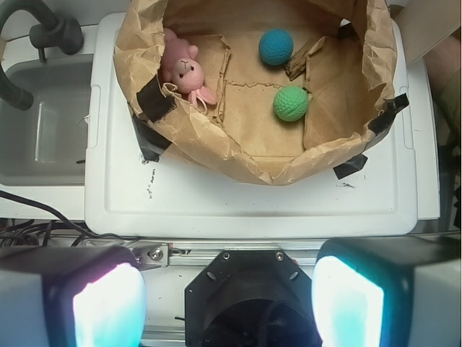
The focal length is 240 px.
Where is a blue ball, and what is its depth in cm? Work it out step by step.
Pixel: (276, 47)
Edge pixels: (276, 29), (276, 66)
Span in the image = 66 - 29 = 37 px
True span ≈ 4.0 cm
Depth = focal length * true span / span in the image = 240 * 4.0 / 37 = 25.9 cm
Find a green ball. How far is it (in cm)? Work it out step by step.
Pixel: (292, 103)
Edge pixels: (273, 103), (309, 103)
Span in the image = 309 - 273 = 36 px
True span ≈ 4.1 cm
Depth = focal length * true span / span in the image = 240 * 4.1 / 36 = 27.3 cm
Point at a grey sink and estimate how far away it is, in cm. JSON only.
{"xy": [43, 123], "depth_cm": 32.3}
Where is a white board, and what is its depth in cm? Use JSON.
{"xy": [238, 203], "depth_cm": 28.7}
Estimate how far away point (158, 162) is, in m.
0.293
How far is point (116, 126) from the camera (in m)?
0.298
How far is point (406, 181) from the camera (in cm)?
28.4
